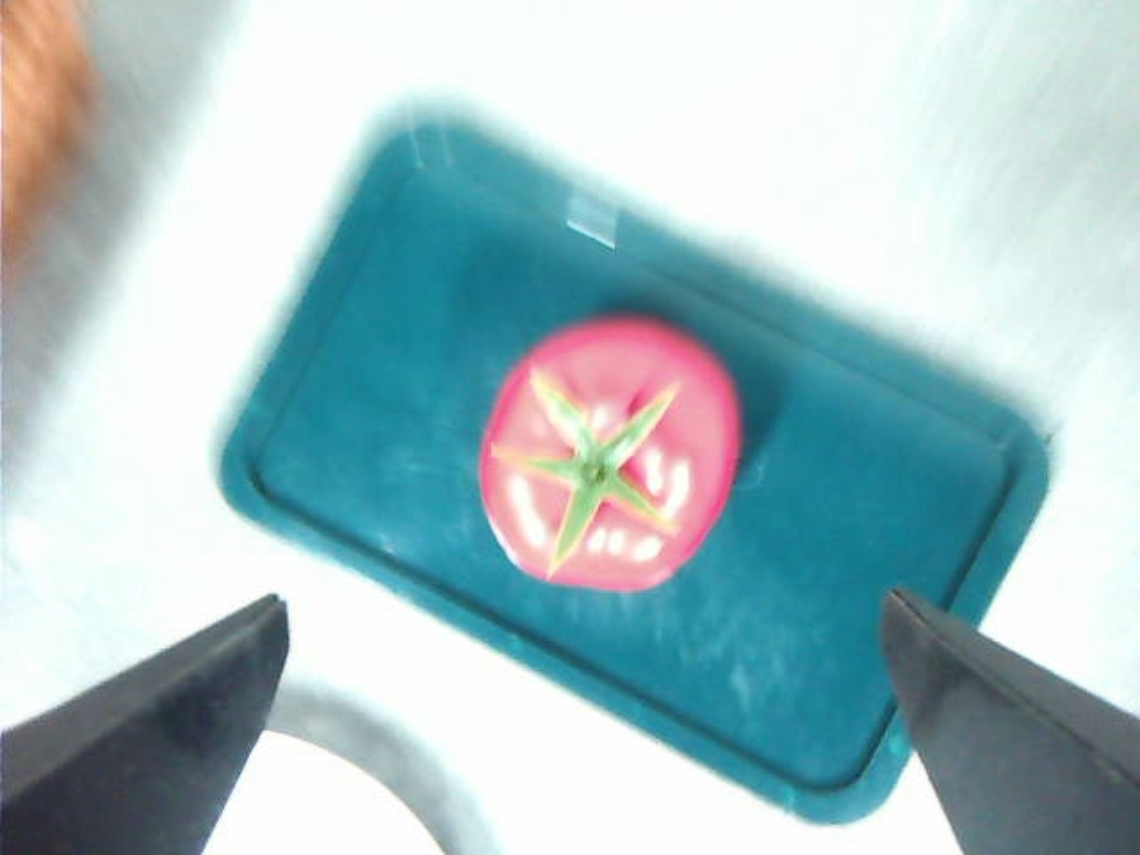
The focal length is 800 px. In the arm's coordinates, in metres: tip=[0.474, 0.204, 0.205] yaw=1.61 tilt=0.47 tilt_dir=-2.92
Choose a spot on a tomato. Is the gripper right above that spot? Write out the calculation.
Tomato: at (611, 440)
Going straight down, the gripper lands at: (617, 563)
Gap right in the picture: about -0.002 m
Gap up in the picture: about 0.034 m
Picture right, in the arm's axes = (cos(yaw), sin(yaw)) = (cos(1.61), sin(1.61)) = (-0.039, 0.999)
Picture up, in the arm's axes = (-sin(yaw), cos(yaw)) = (-0.999, -0.039)
Move = gap right * picture right + gap up * picture up = -0.002 * (-0.039, 0.999) + 0.034 * (-0.999, -0.039) = (-0.034, -0.003) m
New position = tip + move = (0.474, 0.204) + (-0.034, -0.003) = (0.440, 0.201) m
Length of the move = sqrt((-0.034)^2 + (-0.003)^2) = 0.034 m
Lined up (within 0.02 m)? 0.034 >= 0.02, so no
